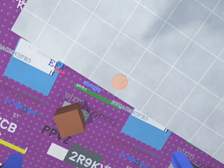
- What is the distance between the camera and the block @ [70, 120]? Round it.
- Estimated at 0.36m.
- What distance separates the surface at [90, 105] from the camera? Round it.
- The depth is 0.40m.
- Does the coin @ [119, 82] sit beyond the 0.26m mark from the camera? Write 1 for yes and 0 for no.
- 1
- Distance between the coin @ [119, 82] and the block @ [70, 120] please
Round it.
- Estimated: 0.09m.
